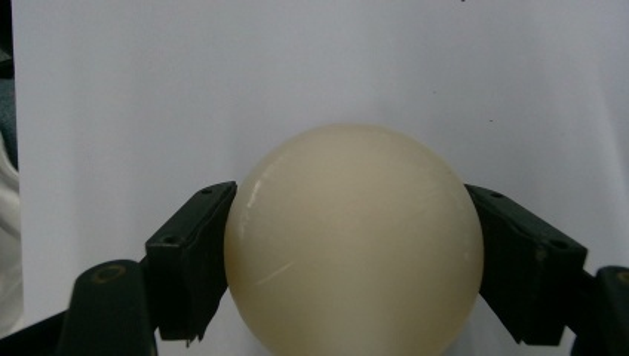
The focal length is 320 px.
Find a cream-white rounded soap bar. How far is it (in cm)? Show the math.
Location: (355, 239)
Edges: (226, 240), (481, 240)
Size in the image = 481 - 226 = 255 px
Actual size ≈ 5.9 cm
Distance = focal length · actual size / size in the image = 320 · 5.9 / 255 = 7.4 cm
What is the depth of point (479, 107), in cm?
11.1
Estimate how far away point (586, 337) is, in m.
0.060
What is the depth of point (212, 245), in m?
0.077
